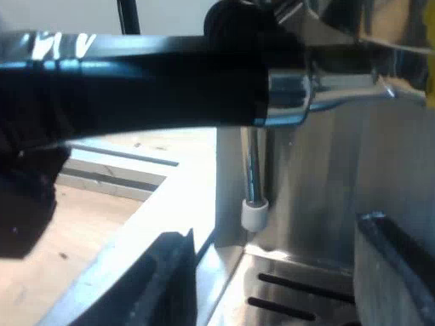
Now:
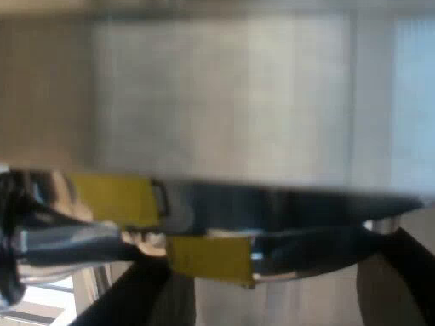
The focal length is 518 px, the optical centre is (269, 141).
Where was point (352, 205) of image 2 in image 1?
out of view
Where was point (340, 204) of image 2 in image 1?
out of view
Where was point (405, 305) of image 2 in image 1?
out of view
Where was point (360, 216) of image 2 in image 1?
out of view
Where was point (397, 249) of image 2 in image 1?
out of view
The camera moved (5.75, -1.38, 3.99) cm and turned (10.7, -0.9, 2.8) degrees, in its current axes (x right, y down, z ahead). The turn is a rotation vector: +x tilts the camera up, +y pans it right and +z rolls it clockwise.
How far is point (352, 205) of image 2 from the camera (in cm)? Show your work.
Same point in image 1: out of view, so can't triangulate
Depth by eye ≈ 9.1 cm
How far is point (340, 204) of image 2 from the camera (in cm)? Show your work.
Same point in image 1: out of view, so can't triangulate
Depth by eye ≈ 9.0 cm
